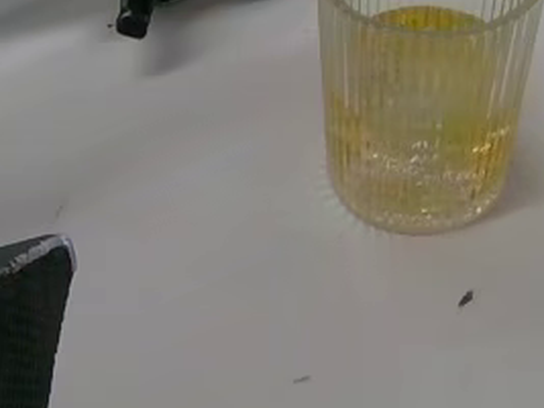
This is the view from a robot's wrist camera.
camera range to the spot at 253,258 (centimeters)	28
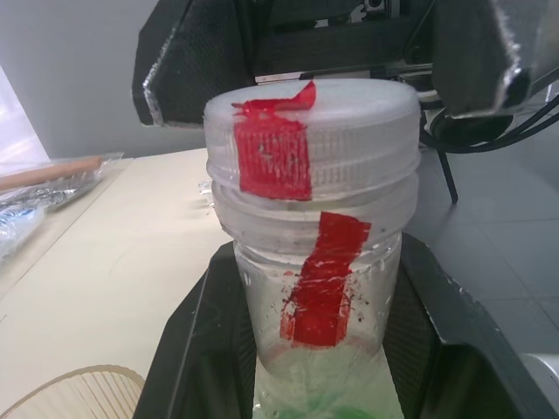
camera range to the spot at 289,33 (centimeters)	10
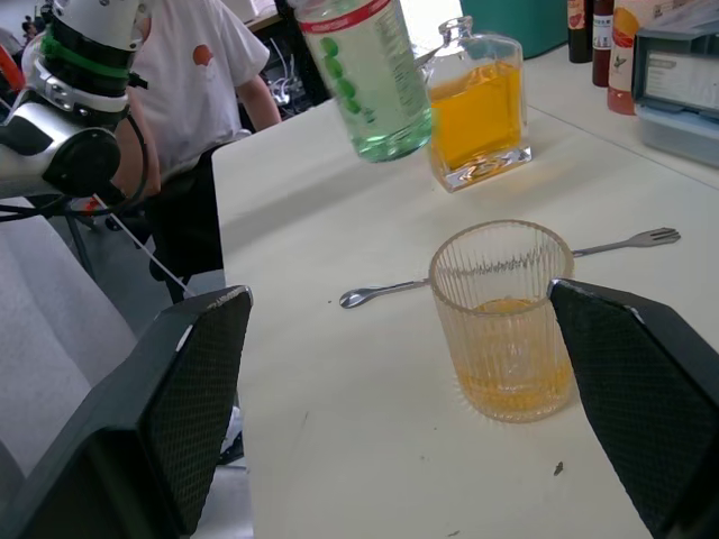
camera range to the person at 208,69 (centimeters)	98
